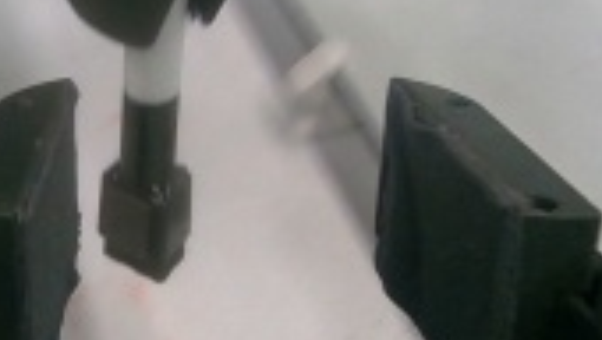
Depth check: is the small white peg at column 320, row 65 in front of the point at column 440, row 185 from the camera's point of view?
A: Yes
B: No
B
Depth check: is the point at column 561, row 79 in front of the point at column 263, row 136 from the camera's point of view?
A: No
B: Yes
B
Depth check: is the point at column 331, row 274 in front of the point at column 596, row 15 from the camera's point of view?
A: No
B: Yes
A
For this image, determine the depth of the point at column 235, row 331.
A: 1.3 inches
B: 2.5 inches
C: 9.5 inches
D: 4.8 inches
C
What depth would a depth sensor at the camera report for the point at column 93, row 253?
A: 20.6 inches
B: 10.1 inches
C: 42.0 inches
B
Let me check the distance from the point at column 235, row 331 to the small white peg at column 320, row 65.
A: 1.8 inches
B: 3.6 inches
C: 5.1 inches
D: 2.6 inches
B
Determine the distance from the point at column 93, row 253 to the point at column 596, row 15.
A: 6.6 inches
B: 3.0 inches
A
